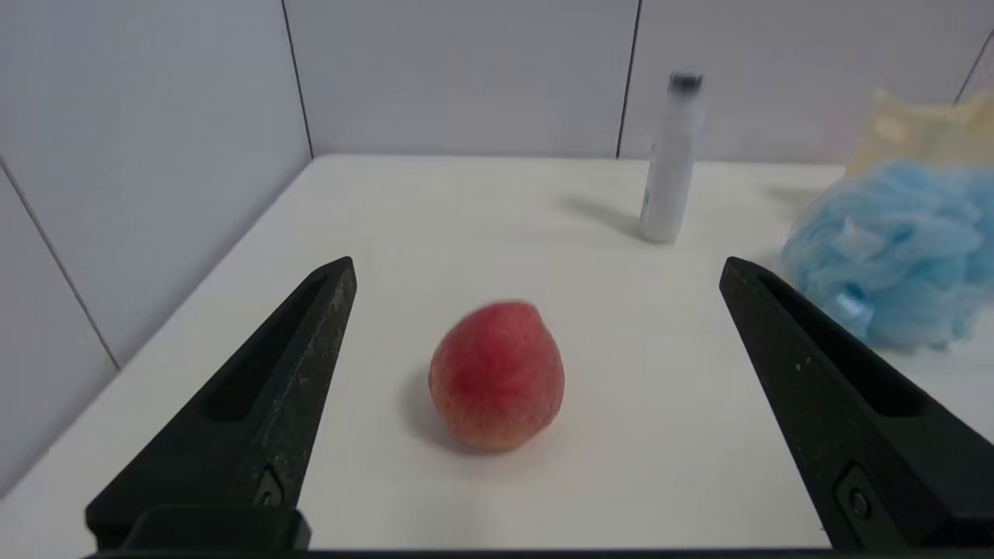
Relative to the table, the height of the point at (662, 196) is 4.7cm.
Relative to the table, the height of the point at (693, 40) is 14.3cm.
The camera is 23.1cm above the table.
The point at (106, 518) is 17.3cm above the table.
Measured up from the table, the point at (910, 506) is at 16.9cm.
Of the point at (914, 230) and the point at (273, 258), the point at (273, 258) is lower.
